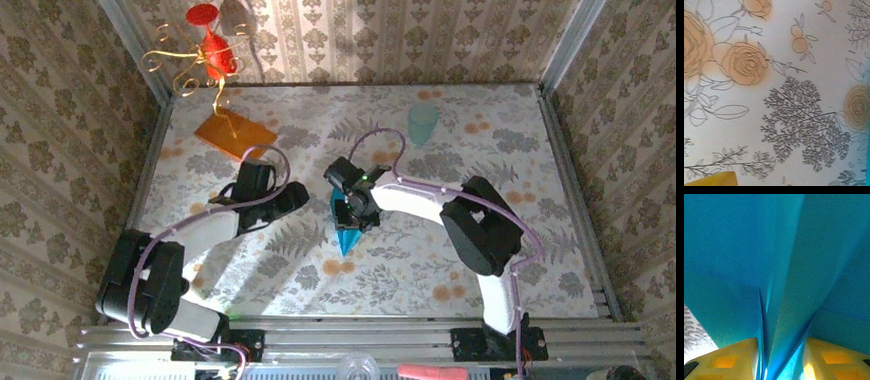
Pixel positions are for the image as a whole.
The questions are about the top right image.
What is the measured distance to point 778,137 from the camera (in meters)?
0.148

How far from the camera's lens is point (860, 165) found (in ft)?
0.602

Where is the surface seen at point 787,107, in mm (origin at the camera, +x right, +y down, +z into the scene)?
(8, 10, 152)

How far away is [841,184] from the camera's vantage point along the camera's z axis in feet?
0.565

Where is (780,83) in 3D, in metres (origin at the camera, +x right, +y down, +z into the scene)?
(0.003, -0.006, 0.150)

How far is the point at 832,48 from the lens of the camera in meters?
0.171

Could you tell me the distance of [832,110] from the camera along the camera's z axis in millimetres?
170

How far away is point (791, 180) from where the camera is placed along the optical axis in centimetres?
15.1

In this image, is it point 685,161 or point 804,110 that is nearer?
point 685,161

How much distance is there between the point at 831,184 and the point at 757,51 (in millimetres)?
116

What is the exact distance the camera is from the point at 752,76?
141 millimetres

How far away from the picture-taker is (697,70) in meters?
0.127

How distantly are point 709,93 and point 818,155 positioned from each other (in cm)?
9.0

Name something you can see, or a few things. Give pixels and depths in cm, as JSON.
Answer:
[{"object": "floral table", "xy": [731, 105], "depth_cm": 13.4}]

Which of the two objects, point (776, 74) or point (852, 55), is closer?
point (776, 74)

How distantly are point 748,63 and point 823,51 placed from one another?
0.203 ft

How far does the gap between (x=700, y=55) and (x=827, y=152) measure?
0.113 m

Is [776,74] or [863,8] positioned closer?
[776,74]
